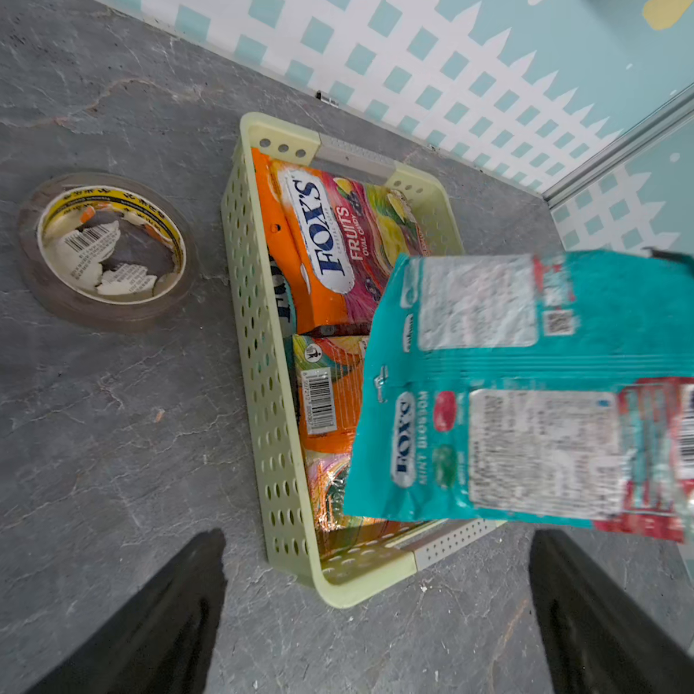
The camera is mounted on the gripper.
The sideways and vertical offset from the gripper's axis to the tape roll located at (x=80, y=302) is 17.4 cm to the left and 0.1 cm up.
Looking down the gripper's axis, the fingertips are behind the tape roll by 15.2 cm.
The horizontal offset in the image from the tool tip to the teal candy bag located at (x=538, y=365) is 7.4 cm to the right.
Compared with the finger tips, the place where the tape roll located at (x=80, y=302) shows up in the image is higher.
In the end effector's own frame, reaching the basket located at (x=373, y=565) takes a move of 0.0 cm to the right, 11.9 cm down and 7.8 cm forward.
